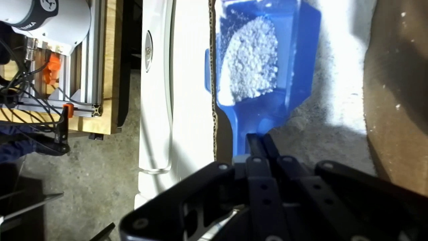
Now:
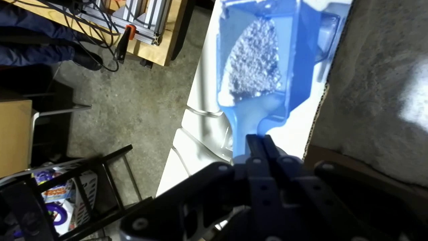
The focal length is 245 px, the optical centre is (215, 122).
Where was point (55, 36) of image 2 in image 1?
[12, 133]
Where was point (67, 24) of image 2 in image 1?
[7, 119]
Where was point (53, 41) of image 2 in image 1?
[12, 137]
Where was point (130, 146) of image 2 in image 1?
[112, 224]
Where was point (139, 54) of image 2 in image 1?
[83, 129]
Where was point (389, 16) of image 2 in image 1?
hidden
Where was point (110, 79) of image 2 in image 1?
[78, 160]
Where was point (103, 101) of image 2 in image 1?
[75, 184]
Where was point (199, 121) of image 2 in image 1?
[153, 180]
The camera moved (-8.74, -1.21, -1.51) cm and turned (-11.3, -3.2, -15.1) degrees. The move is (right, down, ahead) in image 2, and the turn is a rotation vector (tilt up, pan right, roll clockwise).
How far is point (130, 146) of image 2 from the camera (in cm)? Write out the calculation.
In image 1: (112, 224)
Lens distortion: small
With the camera's turn undone = (112, 224) rotated by (11.3, 3.2, 15.1) degrees = (117, 144)
Disparity in x = 117 - 130 = -13 px
Pixels from centre = 117 - 215 = -98 px
Depth = (focal length * move right - pixels from centre * move ahead) / disparity = (245 * (-8.74) - (-98) * (-1.51)) / (-13) = (-2141.3 - 147.98) / (-13) = -2289.28 / (-13) = 176.1 cm
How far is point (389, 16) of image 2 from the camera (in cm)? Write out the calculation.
In image 1: hidden, so can't triangulate
Depth by eye: about 35.4 cm
